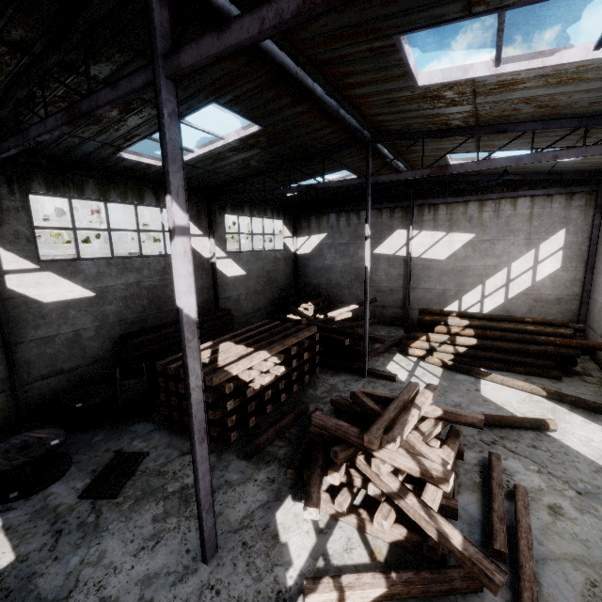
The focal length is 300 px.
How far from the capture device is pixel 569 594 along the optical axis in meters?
4.44

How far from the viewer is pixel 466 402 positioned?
9.81 metres

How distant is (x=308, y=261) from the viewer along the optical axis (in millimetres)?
21234

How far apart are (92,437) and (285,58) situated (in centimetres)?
1046

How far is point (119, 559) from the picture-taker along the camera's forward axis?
16.7ft

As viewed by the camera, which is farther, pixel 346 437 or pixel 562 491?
pixel 562 491

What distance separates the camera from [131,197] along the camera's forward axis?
11398 millimetres

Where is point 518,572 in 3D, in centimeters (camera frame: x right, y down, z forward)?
(328, 409, 454)

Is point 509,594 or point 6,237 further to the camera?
point 6,237

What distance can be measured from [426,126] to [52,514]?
13207 mm

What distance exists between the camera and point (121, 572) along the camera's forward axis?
4.89 m

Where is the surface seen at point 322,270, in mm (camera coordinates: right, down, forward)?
(1462, -2112, 20797)

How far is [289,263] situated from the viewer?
21.2 m

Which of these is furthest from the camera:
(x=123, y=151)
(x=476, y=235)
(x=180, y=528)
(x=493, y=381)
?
(x=476, y=235)

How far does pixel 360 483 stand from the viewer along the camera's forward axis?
230 inches

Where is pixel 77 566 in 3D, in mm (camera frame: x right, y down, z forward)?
(-3708, 4411, 4996)

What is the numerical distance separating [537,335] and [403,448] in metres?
9.70

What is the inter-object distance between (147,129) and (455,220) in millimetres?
14895

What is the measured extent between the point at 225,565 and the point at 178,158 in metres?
6.33

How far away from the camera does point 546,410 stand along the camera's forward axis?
9219 millimetres

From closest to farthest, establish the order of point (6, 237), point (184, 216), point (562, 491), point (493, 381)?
point (184, 216)
point (562, 491)
point (6, 237)
point (493, 381)

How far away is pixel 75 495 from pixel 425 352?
495 inches

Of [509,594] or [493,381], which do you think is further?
[493,381]
